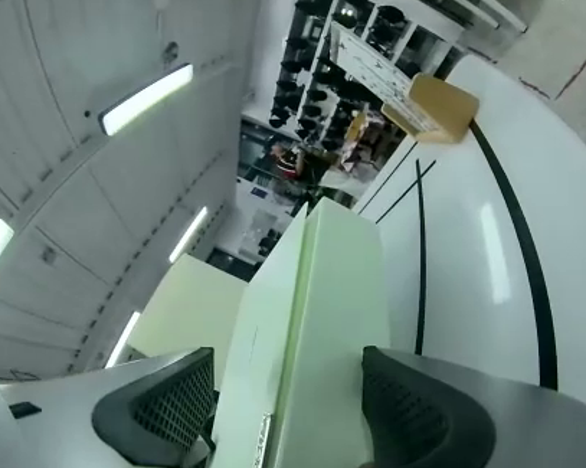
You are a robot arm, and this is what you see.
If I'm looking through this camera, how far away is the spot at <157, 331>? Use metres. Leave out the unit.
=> 0.38
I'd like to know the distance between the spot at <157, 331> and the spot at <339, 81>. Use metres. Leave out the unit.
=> 2.66
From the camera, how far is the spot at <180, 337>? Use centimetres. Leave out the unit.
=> 39
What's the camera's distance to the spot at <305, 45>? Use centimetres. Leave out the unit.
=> 210
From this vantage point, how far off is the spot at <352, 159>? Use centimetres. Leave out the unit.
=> 235
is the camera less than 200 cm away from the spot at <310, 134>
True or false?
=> false
